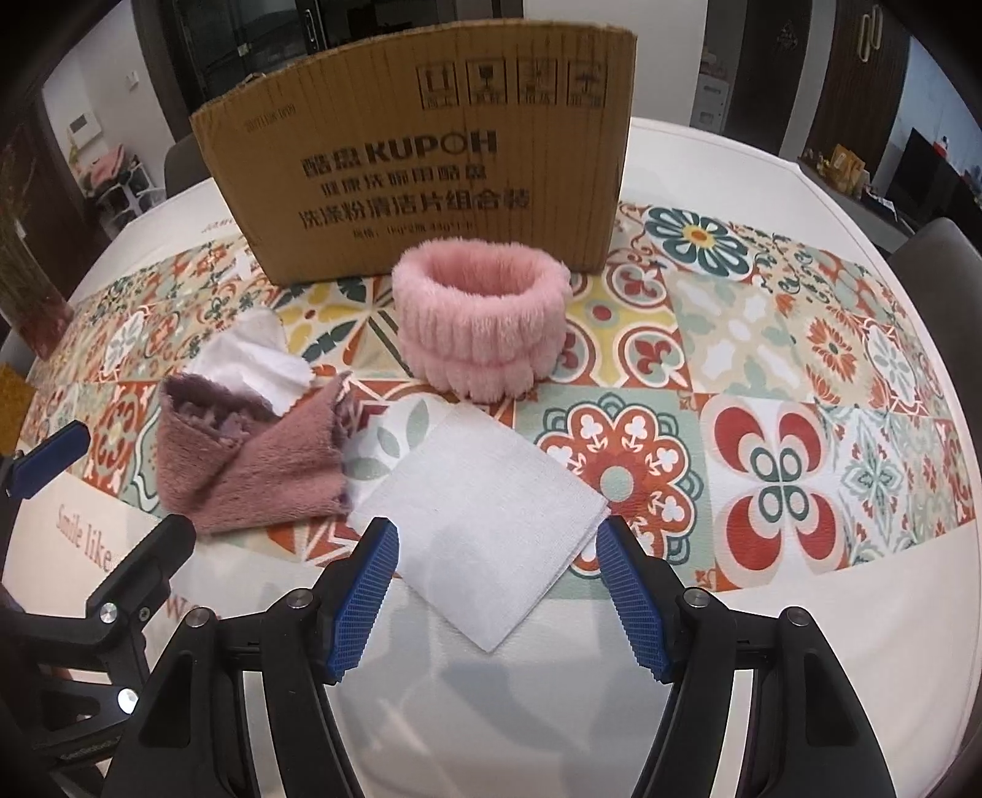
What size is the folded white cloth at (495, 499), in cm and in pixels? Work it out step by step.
Physical span ≈ 7.8 cm
Edge pixels: (415, 589), (540, 450)
Span in the image = √((540 − 415)² + (589 − 450)²) = 187 px
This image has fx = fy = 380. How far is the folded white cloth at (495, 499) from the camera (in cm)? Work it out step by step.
Depth = focal length × physical span / span in the image = 380 × 7.8 / 187 = 15.9 cm
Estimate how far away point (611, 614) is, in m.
0.13
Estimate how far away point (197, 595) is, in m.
0.14
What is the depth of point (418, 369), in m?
0.17
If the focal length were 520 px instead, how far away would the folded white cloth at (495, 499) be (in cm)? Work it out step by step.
Depth = focal length × physical span / span in the image = 520 × 7.8 / 187 = 21.7 cm
